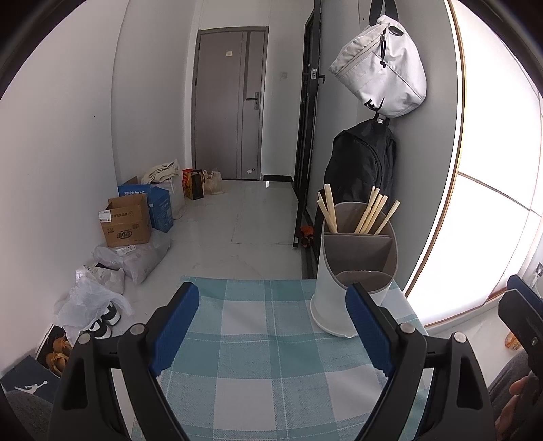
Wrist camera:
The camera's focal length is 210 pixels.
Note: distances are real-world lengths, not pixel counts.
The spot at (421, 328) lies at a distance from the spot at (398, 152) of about 444mm.
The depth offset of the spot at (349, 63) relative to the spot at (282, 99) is -1741mm.
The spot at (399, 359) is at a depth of 54mm.
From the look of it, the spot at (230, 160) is 2444mm from the camera.
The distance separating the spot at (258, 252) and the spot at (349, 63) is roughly 1048mm.
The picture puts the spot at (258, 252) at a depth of 1216mm.
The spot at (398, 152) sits 470mm from the camera.
